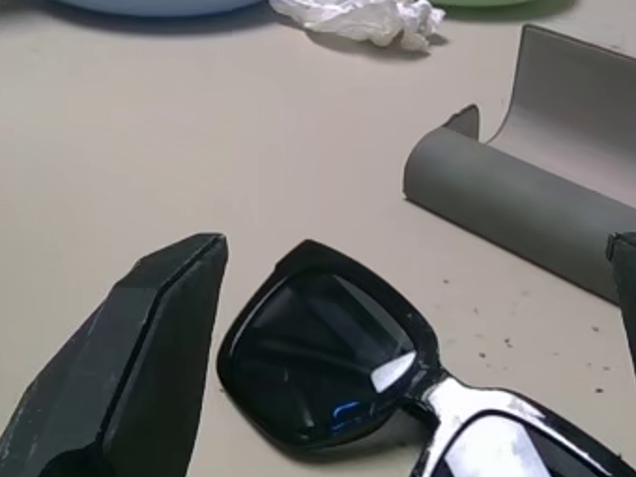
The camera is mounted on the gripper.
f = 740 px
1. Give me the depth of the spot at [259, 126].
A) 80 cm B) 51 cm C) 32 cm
C) 32 cm
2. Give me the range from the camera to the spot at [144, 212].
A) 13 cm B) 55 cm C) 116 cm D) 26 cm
D) 26 cm
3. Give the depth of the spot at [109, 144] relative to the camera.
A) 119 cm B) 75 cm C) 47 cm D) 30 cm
D) 30 cm
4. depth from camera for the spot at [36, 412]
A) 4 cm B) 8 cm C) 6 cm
B) 8 cm
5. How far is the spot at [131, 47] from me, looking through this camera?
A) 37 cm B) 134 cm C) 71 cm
A) 37 cm
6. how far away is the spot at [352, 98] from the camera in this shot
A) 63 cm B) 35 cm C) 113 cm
B) 35 cm
